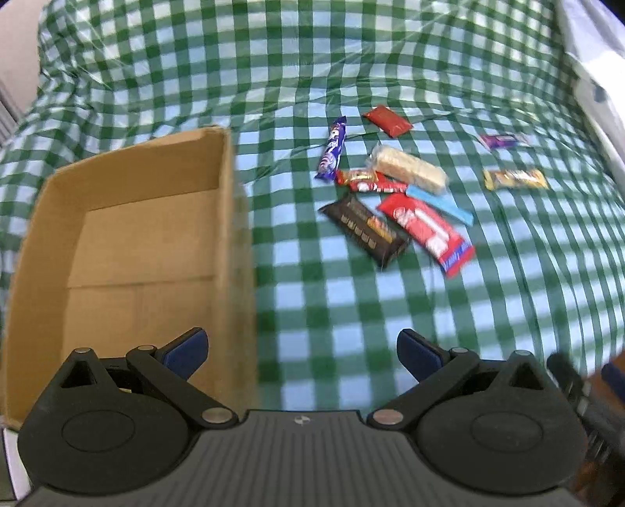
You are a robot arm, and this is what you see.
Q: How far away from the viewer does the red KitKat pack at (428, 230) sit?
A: Approx. 347 millimetres.
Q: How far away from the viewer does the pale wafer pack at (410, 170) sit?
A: Approx. 373 millimetres.
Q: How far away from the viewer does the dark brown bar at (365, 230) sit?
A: Approx. 346 millimetres.
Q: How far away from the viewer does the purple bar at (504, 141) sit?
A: Approx. 421 millimetres.
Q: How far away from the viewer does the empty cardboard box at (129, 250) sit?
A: Approx. 330 millimetres.
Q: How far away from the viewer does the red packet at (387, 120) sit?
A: Approx. 438 millimetres.
